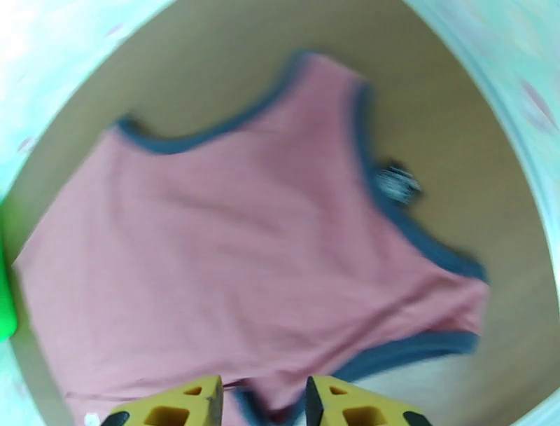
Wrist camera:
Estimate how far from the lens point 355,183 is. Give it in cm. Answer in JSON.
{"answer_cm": 24.3}
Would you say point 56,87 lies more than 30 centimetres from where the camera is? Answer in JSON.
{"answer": true}
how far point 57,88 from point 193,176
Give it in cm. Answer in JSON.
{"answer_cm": 39.1}
